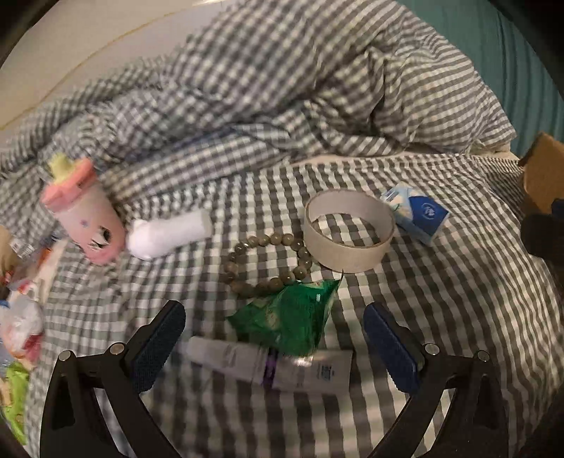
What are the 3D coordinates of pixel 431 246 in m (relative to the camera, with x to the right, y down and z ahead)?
(0.154, 0.005, 0.173)

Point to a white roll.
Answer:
(169,234)

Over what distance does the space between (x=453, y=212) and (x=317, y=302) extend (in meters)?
0.21

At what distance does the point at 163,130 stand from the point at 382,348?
1.028ft

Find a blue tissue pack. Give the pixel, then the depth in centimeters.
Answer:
[420,215], 17.8 centimeters

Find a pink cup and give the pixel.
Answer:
[85,211]

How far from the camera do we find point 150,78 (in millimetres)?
225

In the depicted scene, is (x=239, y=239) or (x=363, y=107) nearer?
(x=239, y=239)

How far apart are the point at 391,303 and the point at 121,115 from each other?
1.245 ft

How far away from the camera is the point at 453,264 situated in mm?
154

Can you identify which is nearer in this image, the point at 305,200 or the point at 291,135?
the point at 305,200

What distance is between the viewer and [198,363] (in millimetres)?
134

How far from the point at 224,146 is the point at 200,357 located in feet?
0.84

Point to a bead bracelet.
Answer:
[268, 264]

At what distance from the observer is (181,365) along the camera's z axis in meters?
0.13

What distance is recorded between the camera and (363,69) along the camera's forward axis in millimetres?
212

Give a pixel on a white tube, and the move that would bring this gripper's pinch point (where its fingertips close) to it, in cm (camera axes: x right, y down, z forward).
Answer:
[271, 366], offset (-0.1, 4.8, -0.5)

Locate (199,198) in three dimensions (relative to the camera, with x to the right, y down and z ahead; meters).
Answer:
(-0.101, -0.058, 0.279)

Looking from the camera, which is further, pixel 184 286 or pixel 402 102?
pixel 402 102

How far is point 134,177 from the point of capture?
261 mm

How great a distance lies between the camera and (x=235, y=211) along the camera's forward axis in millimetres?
245

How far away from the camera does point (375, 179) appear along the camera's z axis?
0.831 ft

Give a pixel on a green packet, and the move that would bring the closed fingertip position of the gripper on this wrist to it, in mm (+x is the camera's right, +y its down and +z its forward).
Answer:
(293, 321), offset (11, 13, -8)
